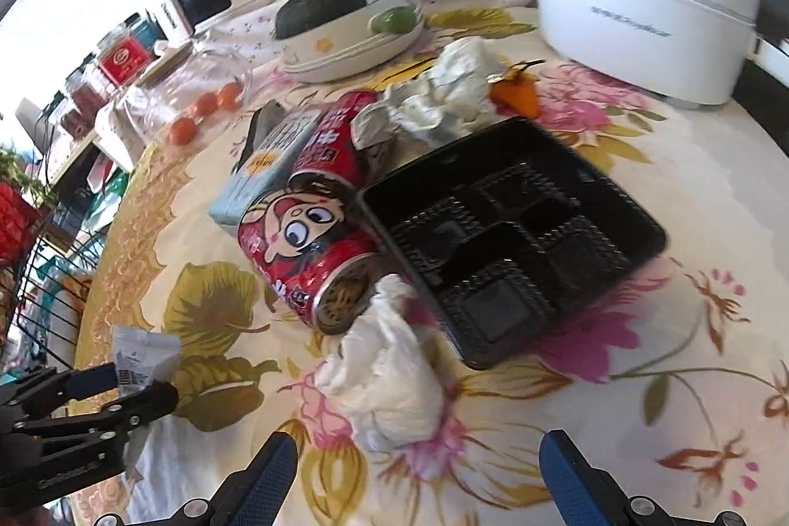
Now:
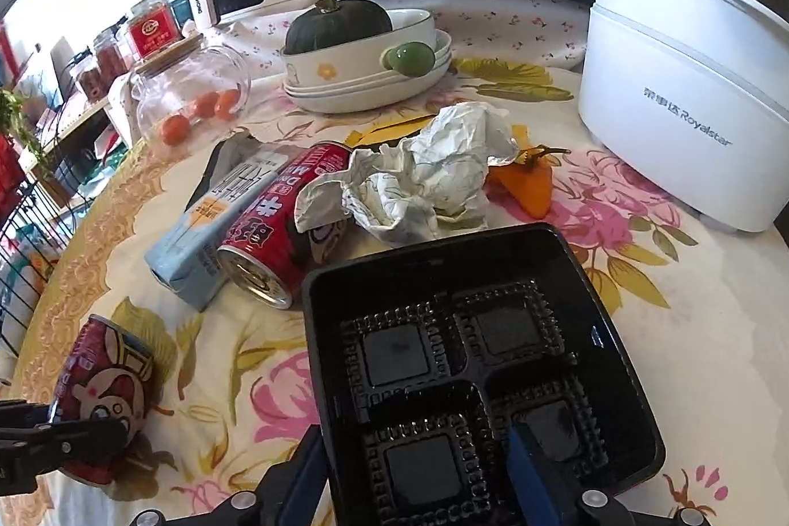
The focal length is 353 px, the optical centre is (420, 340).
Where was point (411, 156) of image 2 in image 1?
[431, 83]
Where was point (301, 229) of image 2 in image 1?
[360, 147]
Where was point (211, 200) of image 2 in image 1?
[262, 154]
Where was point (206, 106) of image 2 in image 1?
[206, 104]
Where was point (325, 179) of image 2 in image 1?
[370, 108]
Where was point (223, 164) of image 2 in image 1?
[261, 130]
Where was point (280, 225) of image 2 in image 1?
[343, 146]
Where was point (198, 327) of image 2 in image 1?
hidden
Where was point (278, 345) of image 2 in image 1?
hidden
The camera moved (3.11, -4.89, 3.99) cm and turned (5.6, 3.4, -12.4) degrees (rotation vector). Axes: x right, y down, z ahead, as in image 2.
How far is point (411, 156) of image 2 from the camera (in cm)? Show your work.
Match in image 1: (431, 83)
Lens distortion: too large to triangulate
Depth by eye: about 14.1 cm
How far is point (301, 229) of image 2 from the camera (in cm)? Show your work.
Match in image 1: (360, 147)
Lens distortion: too large to triangulate
Depth by eye: about 14.6 cm
